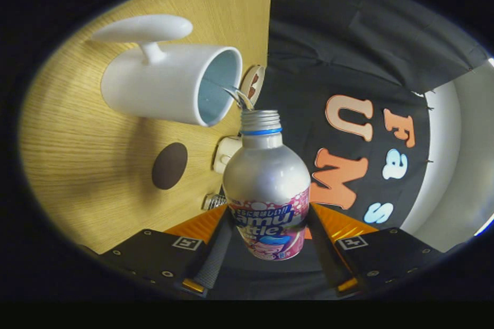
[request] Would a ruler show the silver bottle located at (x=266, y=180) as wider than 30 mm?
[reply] Yes
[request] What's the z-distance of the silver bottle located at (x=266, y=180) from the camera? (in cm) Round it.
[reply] Approx. 10 cm
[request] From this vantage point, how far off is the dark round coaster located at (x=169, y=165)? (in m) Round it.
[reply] Approx. 0.26 m
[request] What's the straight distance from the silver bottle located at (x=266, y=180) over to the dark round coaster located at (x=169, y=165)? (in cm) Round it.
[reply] Approx. 23 cm
